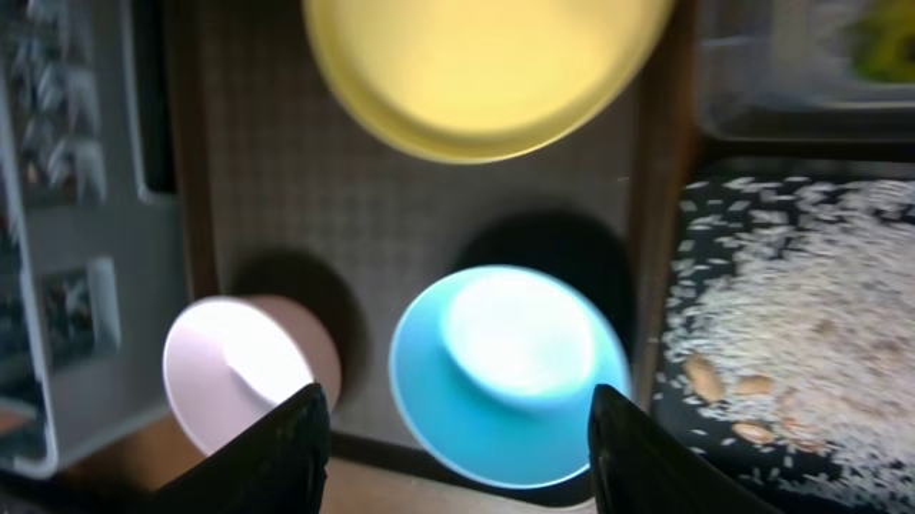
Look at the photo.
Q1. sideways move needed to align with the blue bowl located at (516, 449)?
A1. Right by 0.035 m

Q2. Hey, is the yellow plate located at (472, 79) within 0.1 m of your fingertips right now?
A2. Nope

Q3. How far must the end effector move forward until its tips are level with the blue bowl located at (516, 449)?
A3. Roughly 0.120 m

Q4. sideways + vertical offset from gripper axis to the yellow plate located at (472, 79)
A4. Right by 0.009 m; up by 0.054 m

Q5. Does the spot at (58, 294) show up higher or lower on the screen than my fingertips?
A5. Higher

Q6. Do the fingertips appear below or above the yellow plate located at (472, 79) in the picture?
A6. Below

